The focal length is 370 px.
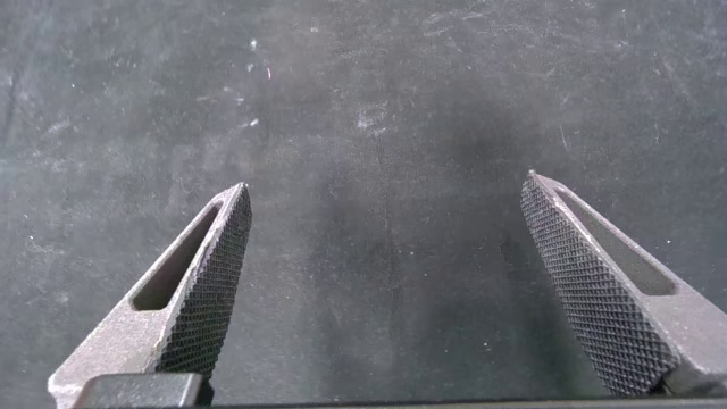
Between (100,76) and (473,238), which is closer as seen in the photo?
(473,238)

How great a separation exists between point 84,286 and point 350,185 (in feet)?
0.52

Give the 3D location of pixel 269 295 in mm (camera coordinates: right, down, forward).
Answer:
(-45, 49, 192)

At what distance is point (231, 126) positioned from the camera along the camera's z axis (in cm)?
22.7

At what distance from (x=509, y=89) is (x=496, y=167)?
0.05 metres

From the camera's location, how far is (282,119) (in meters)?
0.23

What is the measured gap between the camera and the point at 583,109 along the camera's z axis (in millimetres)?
216

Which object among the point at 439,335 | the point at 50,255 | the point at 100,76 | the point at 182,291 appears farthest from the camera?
the point at 100,76

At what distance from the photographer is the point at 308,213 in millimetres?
206

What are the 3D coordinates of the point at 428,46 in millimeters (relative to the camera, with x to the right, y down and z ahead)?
(47, -102, 238)

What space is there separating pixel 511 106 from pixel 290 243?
0.503 feet

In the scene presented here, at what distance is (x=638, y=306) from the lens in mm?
68

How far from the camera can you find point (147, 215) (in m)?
0.21

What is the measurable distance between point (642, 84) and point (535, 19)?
0.250 feet

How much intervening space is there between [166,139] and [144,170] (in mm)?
24

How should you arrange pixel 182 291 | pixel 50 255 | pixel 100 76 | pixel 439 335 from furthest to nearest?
pixel 100 76, pixel 50 255, pixel 439 335, pixel 182 291

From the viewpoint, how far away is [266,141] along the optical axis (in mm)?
222

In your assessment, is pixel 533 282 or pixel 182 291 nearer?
pixel 182 291

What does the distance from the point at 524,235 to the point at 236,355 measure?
16.1 centimetres

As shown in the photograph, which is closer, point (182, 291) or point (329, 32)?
point (182, 291)

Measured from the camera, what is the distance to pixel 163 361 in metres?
0.07

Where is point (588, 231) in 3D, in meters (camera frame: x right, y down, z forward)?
(0.056, 0.007, 0.087)

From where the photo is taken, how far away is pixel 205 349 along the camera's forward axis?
0.279 ft
